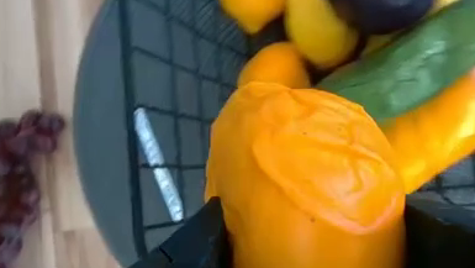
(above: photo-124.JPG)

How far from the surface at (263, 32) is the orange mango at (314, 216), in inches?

9.8

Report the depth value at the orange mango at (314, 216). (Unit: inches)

3.1

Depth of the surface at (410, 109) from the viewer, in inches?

8.0

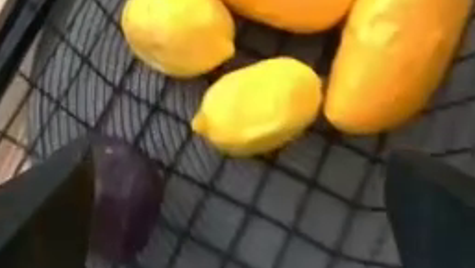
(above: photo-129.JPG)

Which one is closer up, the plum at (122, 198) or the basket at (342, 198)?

plum

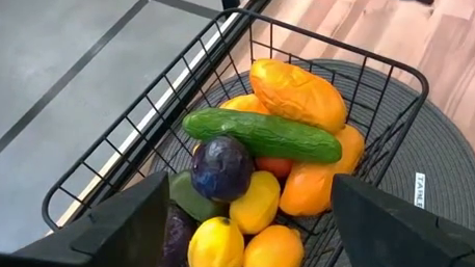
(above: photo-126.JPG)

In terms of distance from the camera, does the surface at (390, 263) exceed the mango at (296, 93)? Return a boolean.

false

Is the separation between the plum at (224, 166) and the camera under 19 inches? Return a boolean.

true

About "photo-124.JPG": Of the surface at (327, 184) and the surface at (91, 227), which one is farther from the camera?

surface at (91, 227)

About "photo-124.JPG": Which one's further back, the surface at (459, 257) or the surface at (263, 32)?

surface at (263, 32)

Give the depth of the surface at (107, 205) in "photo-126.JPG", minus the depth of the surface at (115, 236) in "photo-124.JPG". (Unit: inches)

-9.7

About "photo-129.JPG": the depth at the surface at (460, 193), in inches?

3.5

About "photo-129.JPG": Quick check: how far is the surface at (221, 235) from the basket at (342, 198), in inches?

2.8

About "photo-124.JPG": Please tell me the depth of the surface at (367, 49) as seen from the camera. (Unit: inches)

9.6

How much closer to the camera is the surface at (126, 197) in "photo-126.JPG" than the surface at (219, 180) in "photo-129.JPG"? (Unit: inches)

10.3

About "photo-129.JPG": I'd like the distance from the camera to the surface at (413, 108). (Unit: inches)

12.4

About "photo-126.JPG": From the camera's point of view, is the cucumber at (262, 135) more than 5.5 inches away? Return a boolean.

true

